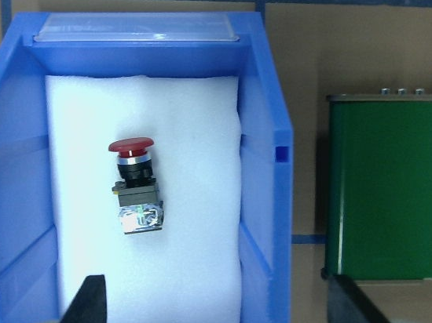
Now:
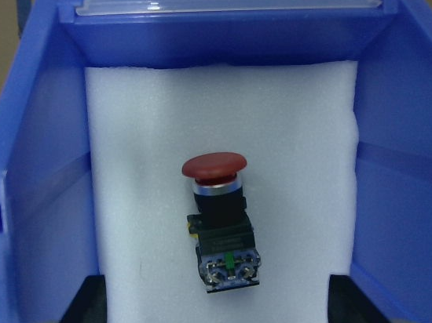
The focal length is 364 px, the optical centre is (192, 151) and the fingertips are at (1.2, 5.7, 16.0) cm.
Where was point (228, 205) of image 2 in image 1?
[140, 172]
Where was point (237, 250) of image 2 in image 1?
[145, 204]
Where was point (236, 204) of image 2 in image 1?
[146, 172]
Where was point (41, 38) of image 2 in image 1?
[7, 56]
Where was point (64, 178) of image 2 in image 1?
[23, 146]
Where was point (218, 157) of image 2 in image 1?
[136, 139]
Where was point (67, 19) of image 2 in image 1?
[27, 44]
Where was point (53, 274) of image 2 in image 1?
[10, 204]
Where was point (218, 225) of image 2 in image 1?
[132, 186]
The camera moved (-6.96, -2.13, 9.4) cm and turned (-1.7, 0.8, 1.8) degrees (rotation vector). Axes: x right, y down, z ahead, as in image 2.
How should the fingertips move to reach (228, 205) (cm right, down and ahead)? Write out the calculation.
Same point in image 1: (140, 172)
Lens distortion: small
Without the rotation = (140, 172) rotated by (1.7, -0.8, -1.8) degrees = (135, 163)
Disparity in x = 135 − 228 = -93 px
Pixels from centre = 135 − 192 = -57 px
Depth = (focal length × move right − pixels from centre × move ahead) ÷ disparity = (364 × (-6.96) − (-57) × 9.4) ÷ (-93) = (-2533.44 − (-535.8)) ÷ (-93) = -1997.64 ÷ (-93) = 21.5 cm
Right of the camera = (x − centre x) × depth ÷ focal length = (228 − 192) × 21.5 ÷ 364 = 2.1 cm
Down from the camera = (y − centre y) × depth ÷ focal length = (205 − 151) × 21.5 ÷ 364 = 3.2 cm
From the fingertips = (right, down, depth) − fingertips = (2.1, 3.2, 21.5) − (1.2, 5.7, 16.0) = (0.9, -2.5, 5.5) cm
Between the fingers? no
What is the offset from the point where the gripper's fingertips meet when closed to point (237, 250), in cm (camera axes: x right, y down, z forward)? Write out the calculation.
Same point in image 1: (145, 204)
Lens distortion: small
Without the rotation = (145, 204) rotated by (1.7, -0.8, -1.8) degrees = (142, 195)
Disparity in x = 142 − 237 = -95 px
Pixels from centre = 142 − 192 = -50 px
Depth = (focal length × move right − pixels from centre × move ahead) ÷ disparity = (364 × (-6.96) − (-50) × 9.4) ÷ (-95) = (-2533.44 − (-470)) ÷ (-95) = -2063.44 ÷ (-95) = 21.7 cm
Right of the camera = (x − centre x) × depth ÷ focal length = (237 − 192) × 21.7 ÷ 364 = 2.7 cm
Down from the camera = (y − centre y) × depth ÷ focal length = (250 − 151) × 21.7 ÷ 364 = 5.9 cm
From the fingertips = (right, down, depth) − fingertips = (2.7, 5.9, 21.7) − (1.2, 5.7, 16.0) = (1.5, 0.2, 5.7) cm
Between the fingers? no
